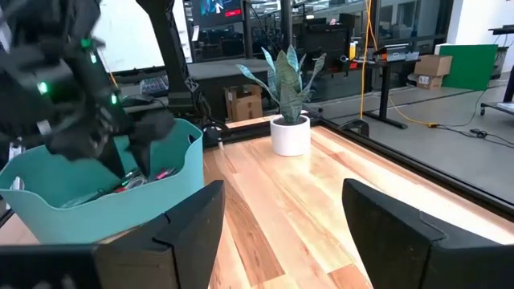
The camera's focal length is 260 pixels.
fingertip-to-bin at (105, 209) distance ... 356 millimeters
